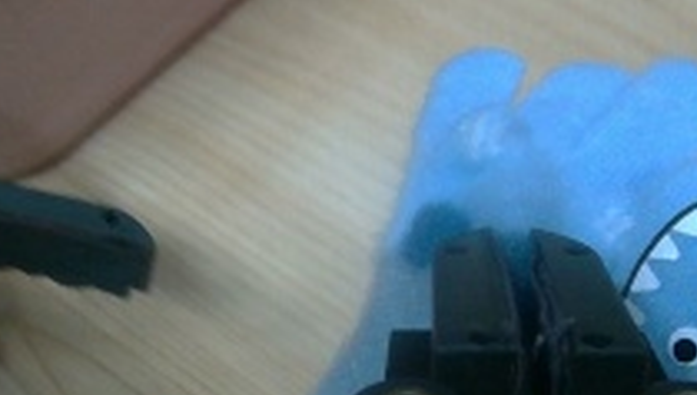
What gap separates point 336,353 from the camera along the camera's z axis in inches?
7.86

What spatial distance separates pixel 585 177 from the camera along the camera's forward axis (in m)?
0.213

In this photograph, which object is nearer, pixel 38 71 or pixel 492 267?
pixel 492 267

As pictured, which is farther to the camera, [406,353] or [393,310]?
[393,310]

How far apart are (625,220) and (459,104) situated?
0.225 feet

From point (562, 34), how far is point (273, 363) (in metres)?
0.151

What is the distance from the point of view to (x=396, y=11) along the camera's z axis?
0.274 meters

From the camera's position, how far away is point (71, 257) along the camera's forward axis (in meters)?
0.172

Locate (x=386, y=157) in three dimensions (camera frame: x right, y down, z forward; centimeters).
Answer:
(1.3, -1.3, 23.6)

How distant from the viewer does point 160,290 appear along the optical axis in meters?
0.222

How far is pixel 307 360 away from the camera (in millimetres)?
200

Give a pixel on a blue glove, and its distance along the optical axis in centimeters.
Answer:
[599,177], 21.2 centimeters

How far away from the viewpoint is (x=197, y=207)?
0.781 feet

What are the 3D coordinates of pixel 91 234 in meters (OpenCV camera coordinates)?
(-0.056, 0.008, 0.166)

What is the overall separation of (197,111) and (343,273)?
87 mm

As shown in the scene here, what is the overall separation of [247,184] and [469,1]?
0.108 m

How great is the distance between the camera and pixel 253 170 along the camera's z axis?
242mm

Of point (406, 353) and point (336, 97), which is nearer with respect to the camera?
point (406, 353)
